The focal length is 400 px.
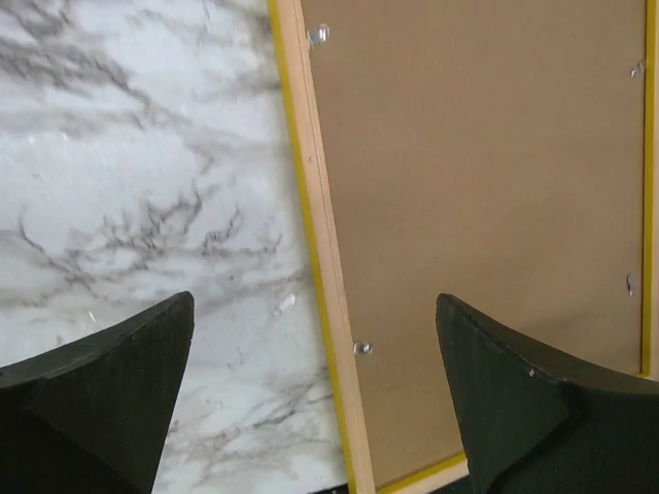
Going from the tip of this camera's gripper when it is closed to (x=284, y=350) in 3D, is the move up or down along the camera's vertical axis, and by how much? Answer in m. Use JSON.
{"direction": "down", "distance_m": 0.050}

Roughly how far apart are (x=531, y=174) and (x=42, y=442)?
353 millimetres

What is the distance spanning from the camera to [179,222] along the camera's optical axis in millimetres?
246

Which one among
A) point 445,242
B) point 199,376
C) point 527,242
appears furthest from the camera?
point 527,242

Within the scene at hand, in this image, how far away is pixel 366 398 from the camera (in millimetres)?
299

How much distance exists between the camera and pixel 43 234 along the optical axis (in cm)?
22.2

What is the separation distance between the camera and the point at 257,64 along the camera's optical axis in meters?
0.248

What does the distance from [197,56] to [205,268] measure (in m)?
0.127

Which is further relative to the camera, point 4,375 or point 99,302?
point 99,302

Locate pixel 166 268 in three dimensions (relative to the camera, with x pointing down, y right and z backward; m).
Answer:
(0.010, -0.102, -0.247)

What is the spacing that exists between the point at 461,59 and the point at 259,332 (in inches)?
9.64

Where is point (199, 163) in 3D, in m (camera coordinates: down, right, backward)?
(-0.054, -0.081, -0.245)

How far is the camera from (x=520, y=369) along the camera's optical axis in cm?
8.2

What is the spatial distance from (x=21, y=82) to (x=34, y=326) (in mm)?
133

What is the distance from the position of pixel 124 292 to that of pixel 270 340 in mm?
97

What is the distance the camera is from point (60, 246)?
0.741ft

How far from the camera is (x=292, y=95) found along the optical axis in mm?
248

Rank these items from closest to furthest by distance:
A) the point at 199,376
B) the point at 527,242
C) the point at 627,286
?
the point at 199,376 → the point at 527,242 → the point at 627,286

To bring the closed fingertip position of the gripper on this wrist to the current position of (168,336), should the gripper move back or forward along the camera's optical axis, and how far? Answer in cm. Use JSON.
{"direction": "back", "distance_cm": 2.4}

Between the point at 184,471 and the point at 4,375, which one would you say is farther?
the point at 184,471

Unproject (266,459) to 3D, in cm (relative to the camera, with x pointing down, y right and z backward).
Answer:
(15.0, -4.8, -29.0)

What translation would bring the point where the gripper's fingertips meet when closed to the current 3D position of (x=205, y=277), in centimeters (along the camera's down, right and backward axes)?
(-0.3, -7.4, -10.7)

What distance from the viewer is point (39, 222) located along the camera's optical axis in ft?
0.725

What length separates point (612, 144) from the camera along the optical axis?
1.180ft

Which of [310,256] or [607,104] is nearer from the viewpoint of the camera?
[310,256]

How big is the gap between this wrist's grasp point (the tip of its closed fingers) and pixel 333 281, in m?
0.128

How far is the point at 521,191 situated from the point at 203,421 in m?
0.297
